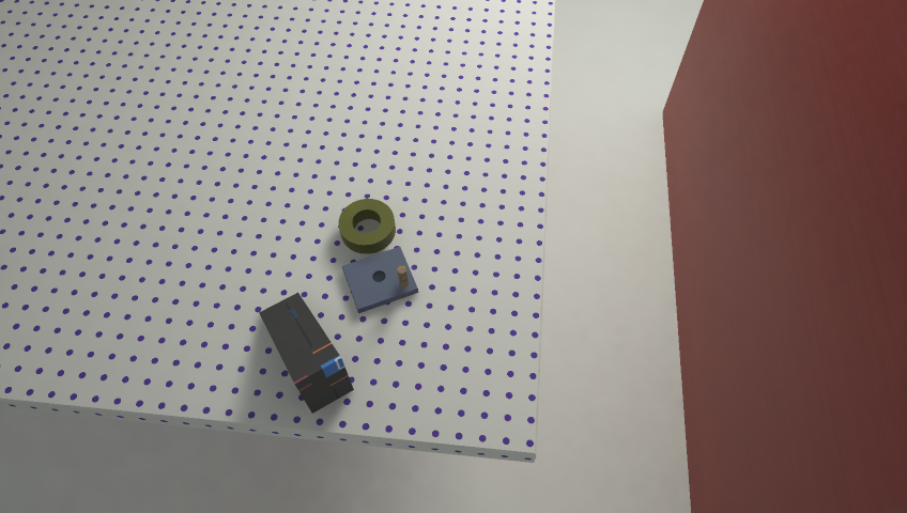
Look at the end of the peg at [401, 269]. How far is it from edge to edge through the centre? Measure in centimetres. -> 1.0
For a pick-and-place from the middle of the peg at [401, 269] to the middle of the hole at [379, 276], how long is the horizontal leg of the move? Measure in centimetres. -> 2.9
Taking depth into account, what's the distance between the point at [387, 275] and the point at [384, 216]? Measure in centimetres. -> 7.1
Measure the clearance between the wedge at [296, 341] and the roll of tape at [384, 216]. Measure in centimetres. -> 7.5
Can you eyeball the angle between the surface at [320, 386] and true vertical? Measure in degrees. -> 0
